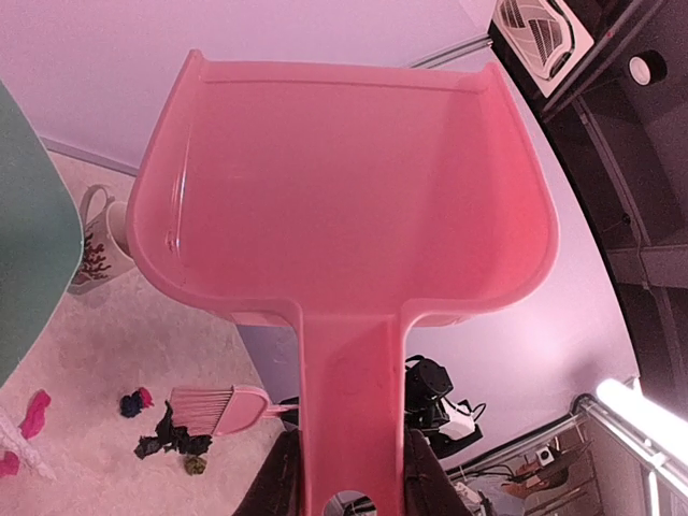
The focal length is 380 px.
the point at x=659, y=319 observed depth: 2809 millimeters
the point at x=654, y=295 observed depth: 2687 millimeters
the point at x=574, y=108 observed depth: 2926 millimeters
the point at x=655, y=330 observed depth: 2823 millimeters
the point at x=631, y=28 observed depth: 1491 millimeters
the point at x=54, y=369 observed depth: 369 millimeters
